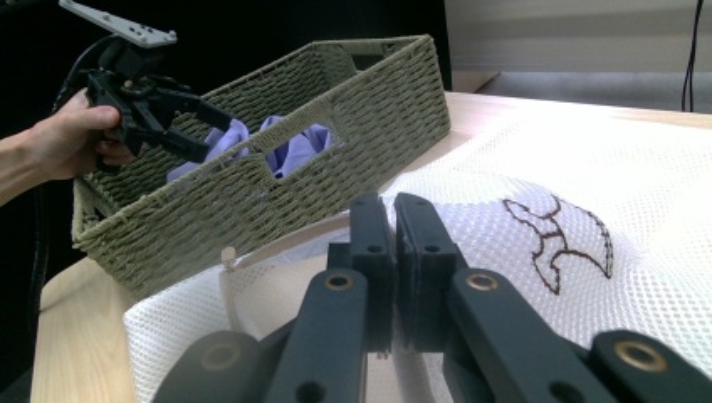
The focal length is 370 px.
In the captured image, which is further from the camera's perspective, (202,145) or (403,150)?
(403,150)

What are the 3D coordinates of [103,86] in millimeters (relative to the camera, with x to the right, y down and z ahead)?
(-236, -107, 339)

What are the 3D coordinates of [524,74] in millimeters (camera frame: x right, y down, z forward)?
(664, -495, 1425)

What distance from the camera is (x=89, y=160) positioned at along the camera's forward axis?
38.5 centimetres

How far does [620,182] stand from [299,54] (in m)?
0.469

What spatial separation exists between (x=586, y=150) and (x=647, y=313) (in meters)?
0.172

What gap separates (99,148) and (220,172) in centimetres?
17.0

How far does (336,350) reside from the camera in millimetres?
53

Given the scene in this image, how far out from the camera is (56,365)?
342 millimetres

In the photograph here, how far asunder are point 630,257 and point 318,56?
50.3 centimetres

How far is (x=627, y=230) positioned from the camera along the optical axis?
25.4 centimetres

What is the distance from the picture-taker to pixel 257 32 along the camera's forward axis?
3.441ft

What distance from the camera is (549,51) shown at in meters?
1.302

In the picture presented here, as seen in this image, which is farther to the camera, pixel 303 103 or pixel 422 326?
pixel 303 103

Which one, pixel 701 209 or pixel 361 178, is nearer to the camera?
pixel 701 209

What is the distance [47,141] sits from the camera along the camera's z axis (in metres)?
0.343

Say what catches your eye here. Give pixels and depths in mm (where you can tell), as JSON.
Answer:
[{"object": "white mesh bag", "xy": [622, 160]}, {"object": "purple garment", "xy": [296, 151], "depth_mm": 389}, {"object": "woven green basket", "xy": [353, 143], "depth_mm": 373}]

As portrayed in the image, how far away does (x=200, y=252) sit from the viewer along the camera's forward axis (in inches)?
12.35
